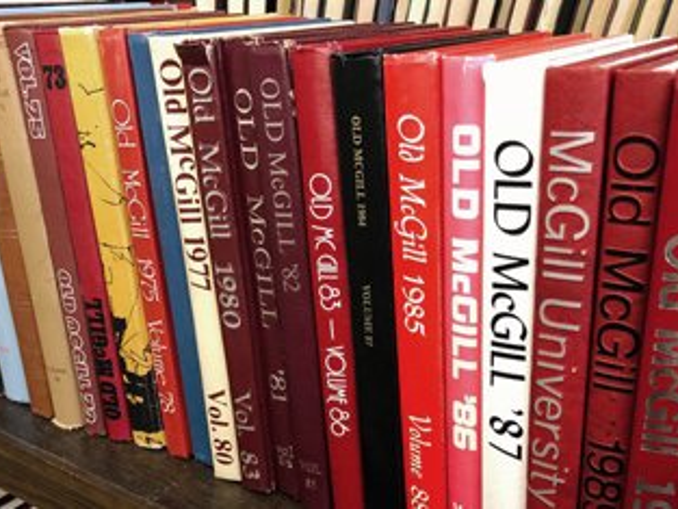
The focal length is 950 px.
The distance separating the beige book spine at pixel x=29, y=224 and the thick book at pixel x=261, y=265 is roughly 209 millimeters.
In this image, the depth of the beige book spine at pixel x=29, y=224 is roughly 726 millimeters.
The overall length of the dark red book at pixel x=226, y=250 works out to 298 millimeters.
